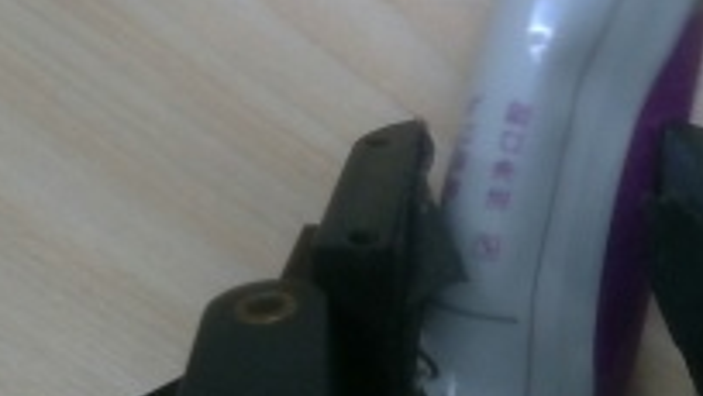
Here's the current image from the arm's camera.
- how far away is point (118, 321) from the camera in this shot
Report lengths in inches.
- Approx. 5.4 in
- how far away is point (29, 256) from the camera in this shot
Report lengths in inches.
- Approx. 5.5 in
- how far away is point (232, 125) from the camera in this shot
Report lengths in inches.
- Approx. 5.2 in
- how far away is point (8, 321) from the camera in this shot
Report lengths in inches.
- Approx. 5.6 in
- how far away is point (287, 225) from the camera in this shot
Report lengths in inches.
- Approx. 5.1 in
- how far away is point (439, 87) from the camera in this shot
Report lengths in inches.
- Approx. 4.8 in
